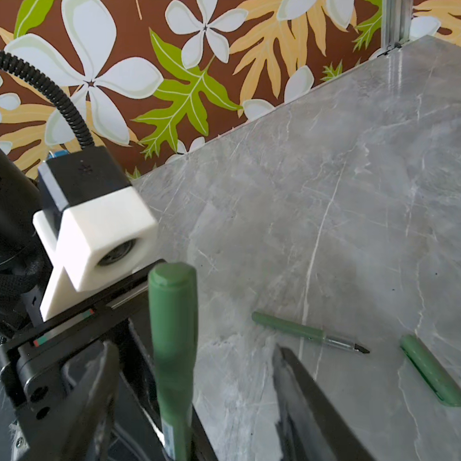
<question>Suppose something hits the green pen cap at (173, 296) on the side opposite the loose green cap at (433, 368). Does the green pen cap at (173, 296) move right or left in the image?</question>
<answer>right</answer>
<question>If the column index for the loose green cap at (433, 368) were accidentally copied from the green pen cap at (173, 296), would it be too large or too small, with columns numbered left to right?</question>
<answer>too small</answer>
